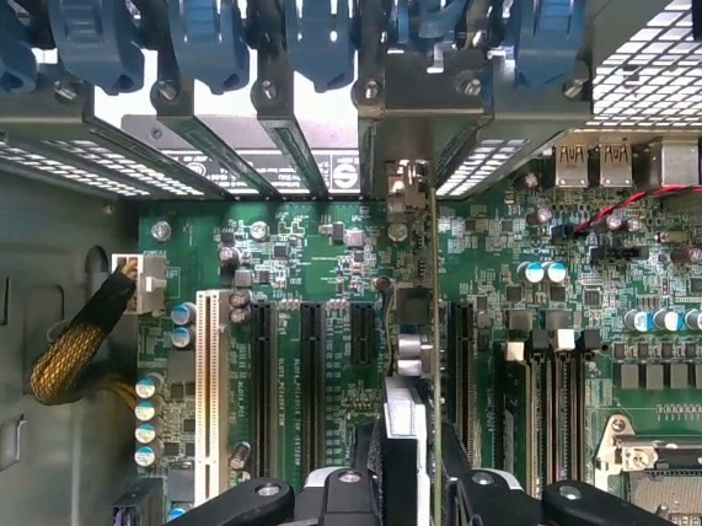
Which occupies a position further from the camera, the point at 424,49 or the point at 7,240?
the point at 7,240

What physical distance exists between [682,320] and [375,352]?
13.0 centimetres

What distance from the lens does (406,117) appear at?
0.318 feet

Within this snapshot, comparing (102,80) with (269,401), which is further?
(269,401)

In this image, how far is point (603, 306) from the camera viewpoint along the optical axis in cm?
20.3

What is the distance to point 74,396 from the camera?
6.34 inches

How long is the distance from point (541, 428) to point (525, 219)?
0.088 metres

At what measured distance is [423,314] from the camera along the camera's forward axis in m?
0.141

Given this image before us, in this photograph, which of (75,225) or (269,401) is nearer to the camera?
(75,225)

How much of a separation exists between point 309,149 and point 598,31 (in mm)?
72

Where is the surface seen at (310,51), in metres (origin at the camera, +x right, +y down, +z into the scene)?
(-0.007, -0.037, 0.084)

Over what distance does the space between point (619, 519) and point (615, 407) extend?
0.129m

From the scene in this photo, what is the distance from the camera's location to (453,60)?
94 millimetres

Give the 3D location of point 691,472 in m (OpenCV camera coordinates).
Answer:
(0.143, 0.088, 0.198)

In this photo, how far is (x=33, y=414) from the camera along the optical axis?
157 mm

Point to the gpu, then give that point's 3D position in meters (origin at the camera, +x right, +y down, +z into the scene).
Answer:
(412, 323), at (0.018, 0.018, 0.143)

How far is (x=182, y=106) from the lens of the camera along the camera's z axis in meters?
0.099

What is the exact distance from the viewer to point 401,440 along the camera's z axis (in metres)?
0.128

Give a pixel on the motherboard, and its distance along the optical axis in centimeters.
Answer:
(305, 252), 20.7 centimeters
